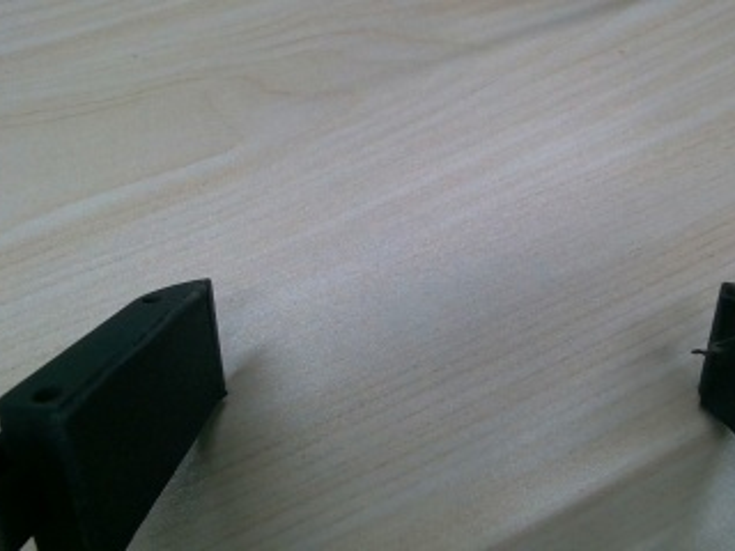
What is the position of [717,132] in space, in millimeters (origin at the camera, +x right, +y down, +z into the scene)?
(89, -37, 118)

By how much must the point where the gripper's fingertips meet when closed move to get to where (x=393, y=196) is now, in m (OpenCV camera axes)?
(-0.014, -0.027, 0.008)

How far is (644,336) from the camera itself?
100mm

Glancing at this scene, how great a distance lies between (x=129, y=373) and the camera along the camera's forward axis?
0.223ft

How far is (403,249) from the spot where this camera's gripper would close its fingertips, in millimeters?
19

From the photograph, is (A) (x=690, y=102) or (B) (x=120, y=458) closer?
(B) (x=120, y=458)

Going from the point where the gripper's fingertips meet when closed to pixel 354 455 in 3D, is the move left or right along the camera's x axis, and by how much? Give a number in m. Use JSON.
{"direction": "left", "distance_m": 0.023}

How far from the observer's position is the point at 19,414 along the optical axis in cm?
5.9

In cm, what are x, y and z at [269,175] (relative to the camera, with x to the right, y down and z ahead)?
(-2.4, -2.5, 12.6)

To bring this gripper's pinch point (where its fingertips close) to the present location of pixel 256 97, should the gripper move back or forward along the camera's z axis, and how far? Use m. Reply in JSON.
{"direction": "forward", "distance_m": 0.026}

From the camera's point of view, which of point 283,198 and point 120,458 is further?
point 283,198

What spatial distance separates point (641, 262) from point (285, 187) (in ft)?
0.280

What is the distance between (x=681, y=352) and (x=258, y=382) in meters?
0.088

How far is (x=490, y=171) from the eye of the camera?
0.120m

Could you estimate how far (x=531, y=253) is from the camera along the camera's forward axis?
0.361 ft

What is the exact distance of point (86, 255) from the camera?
0.400ft

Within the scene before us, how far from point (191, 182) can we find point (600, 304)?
10.1 centimetres

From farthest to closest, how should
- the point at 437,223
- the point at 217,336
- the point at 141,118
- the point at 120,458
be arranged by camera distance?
1. the point at 141,118
2. the point at 437,223
3. the point at 217,336
4. the point at 120,458

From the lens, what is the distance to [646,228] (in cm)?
10.9

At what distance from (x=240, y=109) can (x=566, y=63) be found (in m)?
0.090

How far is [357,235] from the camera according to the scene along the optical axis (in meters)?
0.117

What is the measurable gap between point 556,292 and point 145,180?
0.103 metres

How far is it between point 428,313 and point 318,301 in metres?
0.024

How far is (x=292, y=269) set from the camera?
0.115 meters

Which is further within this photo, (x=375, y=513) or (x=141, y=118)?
(x=141, y=118)

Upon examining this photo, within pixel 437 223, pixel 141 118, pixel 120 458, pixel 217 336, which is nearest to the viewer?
pixel 120 458

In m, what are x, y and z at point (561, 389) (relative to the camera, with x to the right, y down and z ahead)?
(0.039, 0.023, 0.097)
